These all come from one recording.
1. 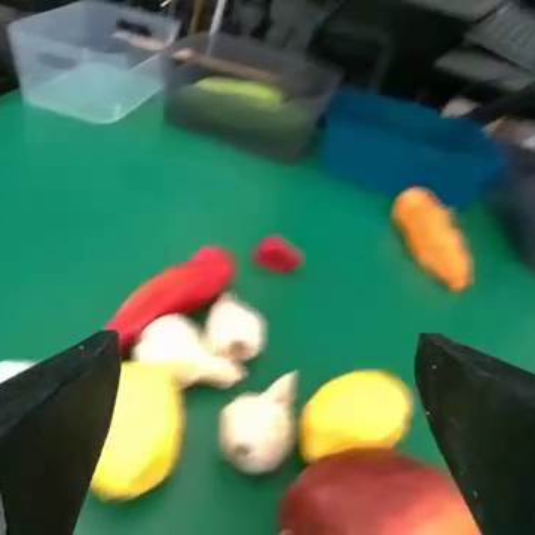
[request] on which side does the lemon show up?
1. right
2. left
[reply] 1. right
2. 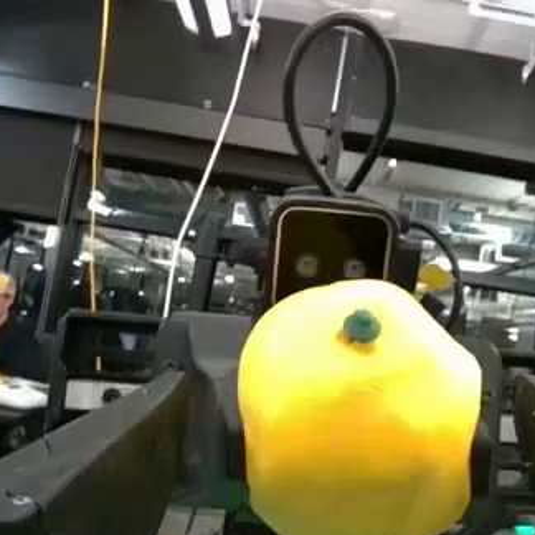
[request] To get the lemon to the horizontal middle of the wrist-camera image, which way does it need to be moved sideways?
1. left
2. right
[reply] 1. left
